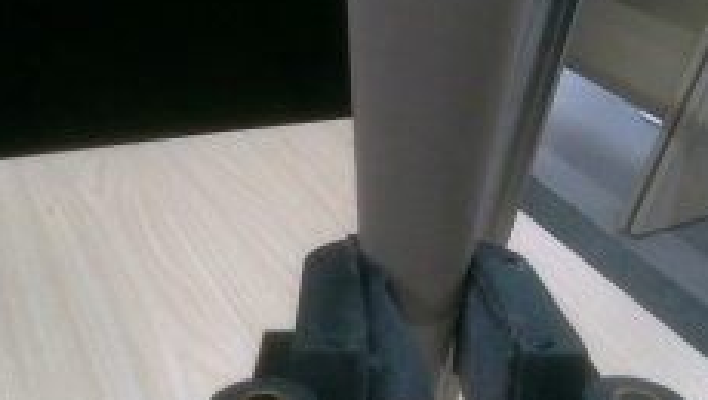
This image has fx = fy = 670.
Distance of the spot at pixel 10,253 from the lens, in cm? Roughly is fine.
49 cm
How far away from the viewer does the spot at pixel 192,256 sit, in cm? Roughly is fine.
51 cm
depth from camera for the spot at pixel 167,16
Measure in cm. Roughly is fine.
67 cm
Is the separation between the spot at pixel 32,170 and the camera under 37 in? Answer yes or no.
yes
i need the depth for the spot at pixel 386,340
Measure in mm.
87 mm
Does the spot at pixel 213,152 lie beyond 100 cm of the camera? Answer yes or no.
no
